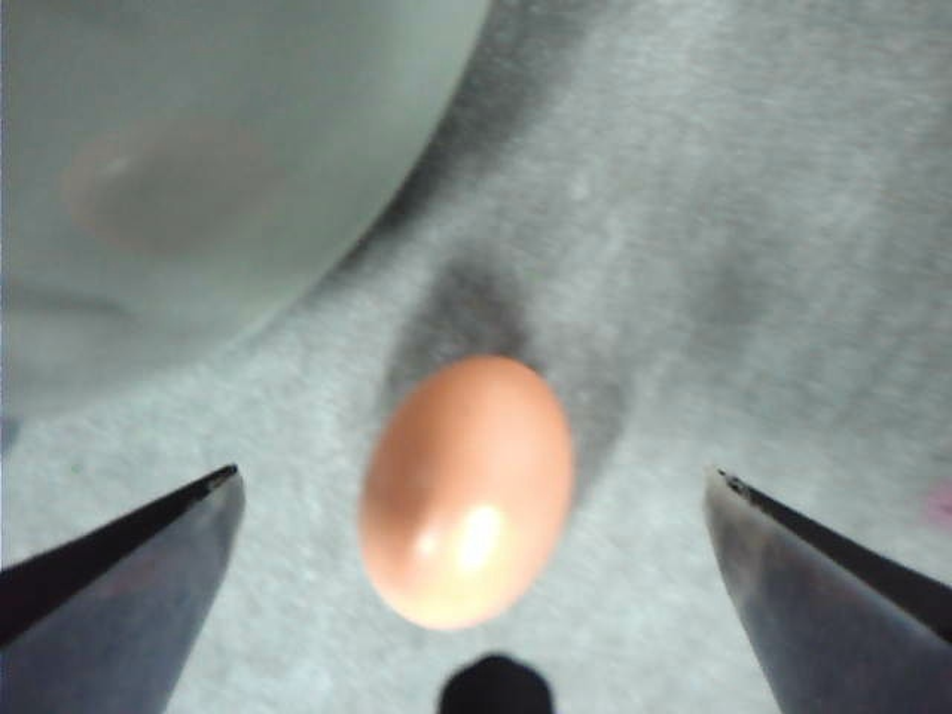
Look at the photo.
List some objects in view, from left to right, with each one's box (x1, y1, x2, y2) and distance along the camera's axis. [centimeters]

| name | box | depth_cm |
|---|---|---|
| pale green bowl | [3, 0, 488, 416] | 13.8 |
| brown egg | [360, 356, 573, 629] | 12.8 |

